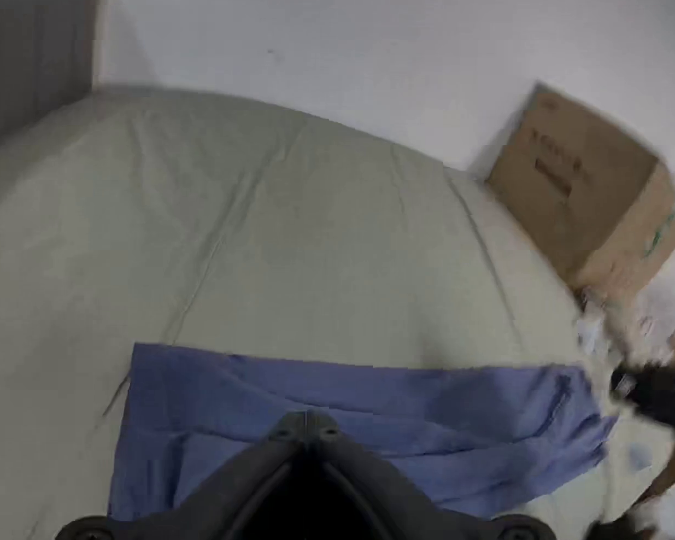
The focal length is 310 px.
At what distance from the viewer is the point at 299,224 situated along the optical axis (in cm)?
43.0

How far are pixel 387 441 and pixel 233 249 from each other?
0.261 metres

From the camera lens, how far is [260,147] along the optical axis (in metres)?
0.577

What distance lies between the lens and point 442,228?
2.070 feet

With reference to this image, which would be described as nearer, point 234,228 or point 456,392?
point 456,392

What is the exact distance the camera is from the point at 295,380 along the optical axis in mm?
256

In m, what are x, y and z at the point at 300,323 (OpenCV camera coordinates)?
(-0.036, 0.054, 0.307)

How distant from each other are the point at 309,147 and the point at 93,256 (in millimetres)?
522

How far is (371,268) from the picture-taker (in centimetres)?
42.4

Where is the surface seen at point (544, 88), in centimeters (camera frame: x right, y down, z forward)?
(81.8, -70.2, 91.1)

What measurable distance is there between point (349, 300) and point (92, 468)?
30.2 centimetres

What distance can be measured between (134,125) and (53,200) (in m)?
0.290

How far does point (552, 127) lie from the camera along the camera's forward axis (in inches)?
34.79

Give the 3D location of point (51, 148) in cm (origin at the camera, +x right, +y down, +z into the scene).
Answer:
(-47.7, -22.0, 34.9)

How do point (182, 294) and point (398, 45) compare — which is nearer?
point (182, 294)

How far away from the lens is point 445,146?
3.614 ft

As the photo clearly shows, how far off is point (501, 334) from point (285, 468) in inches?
18.60

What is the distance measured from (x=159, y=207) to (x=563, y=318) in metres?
0.843

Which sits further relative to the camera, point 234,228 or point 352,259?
point 352,259

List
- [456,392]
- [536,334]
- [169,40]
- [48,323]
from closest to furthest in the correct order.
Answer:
1. [48,323]
2. [456,392]
3. [536,334]
4. [169,40]

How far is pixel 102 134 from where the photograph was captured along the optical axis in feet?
1.404

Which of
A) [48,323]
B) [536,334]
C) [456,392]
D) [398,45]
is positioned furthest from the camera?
[398,45]

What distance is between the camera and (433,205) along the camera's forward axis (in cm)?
70.6
